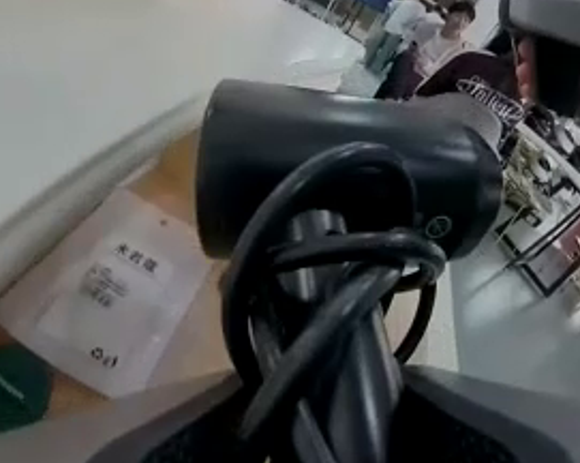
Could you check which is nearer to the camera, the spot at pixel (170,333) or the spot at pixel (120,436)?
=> the spot at pixel (120,436)
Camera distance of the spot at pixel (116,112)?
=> around 15.6 cm
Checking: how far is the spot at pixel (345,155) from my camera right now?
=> around 9.6 cm
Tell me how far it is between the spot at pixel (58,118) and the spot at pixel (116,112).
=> around 3.1 cm
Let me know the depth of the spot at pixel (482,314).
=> around 164.3 cm
